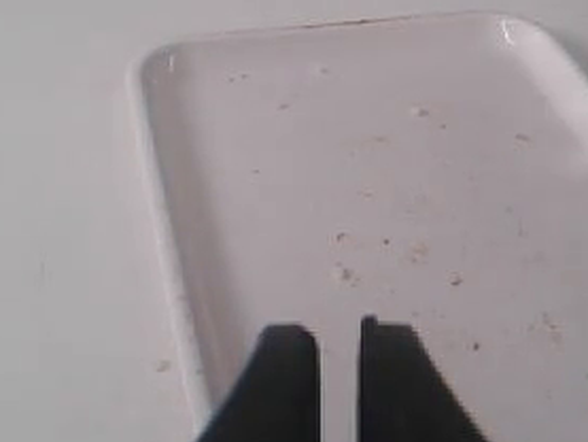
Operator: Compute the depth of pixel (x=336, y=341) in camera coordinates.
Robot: 16.0 in
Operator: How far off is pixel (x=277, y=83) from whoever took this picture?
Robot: 20.1 in
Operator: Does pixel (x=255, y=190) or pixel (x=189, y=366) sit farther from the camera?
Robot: pixel (x=255, y=190)
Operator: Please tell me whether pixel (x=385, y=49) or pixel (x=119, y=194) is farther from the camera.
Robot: pixel (x=385, y=49)
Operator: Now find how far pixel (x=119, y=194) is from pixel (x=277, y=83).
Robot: 4.0 in
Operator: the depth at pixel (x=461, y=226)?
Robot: 17.7 in
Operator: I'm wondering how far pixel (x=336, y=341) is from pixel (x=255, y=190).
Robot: 3.4 in
